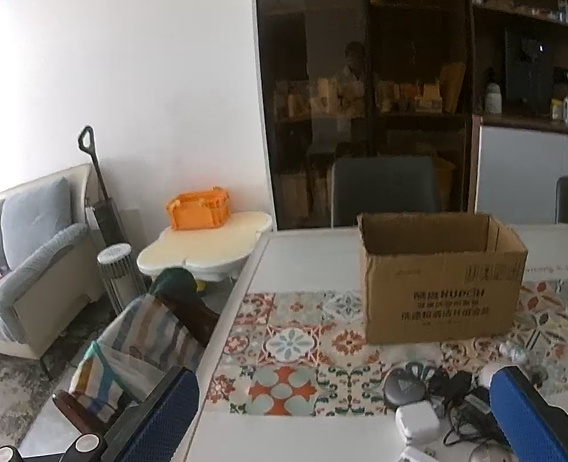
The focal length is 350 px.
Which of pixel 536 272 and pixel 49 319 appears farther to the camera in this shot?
pixel 49 319

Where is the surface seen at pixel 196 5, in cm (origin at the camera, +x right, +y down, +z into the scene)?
(-50.5, -118.2, 154.7)

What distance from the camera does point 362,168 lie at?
1167 millimetres

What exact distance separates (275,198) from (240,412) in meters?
1.172

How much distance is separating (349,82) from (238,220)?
2.821 ft

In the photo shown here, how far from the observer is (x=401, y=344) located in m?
0.484

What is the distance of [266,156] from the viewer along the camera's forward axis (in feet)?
4.715

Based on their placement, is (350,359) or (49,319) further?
(49,319)

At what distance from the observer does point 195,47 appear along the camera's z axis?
1635 mm

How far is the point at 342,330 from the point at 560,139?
1.243 meters

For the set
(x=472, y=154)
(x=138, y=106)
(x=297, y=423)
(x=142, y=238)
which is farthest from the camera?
(x=142, y=238)

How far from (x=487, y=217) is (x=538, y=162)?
36.21 inches

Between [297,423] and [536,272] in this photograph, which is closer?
[297,423]

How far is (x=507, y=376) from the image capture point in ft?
0.275

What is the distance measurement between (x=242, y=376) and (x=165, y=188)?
1660mm

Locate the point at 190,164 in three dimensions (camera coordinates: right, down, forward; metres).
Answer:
(-0.514, -0.368, 1.868)

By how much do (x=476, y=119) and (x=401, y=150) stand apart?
0.355m

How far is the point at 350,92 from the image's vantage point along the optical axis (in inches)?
52.60

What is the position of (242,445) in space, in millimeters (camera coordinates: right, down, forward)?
(-59, 251, 364)

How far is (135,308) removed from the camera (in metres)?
0.548

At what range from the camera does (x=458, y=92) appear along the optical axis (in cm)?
123.1

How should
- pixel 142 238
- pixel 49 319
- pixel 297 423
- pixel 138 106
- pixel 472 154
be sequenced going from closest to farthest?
pixel 297 423, pixel 472 154, pixel 49 319, pixel 138 106, pixel 142 238

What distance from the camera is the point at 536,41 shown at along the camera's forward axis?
46.95 inches
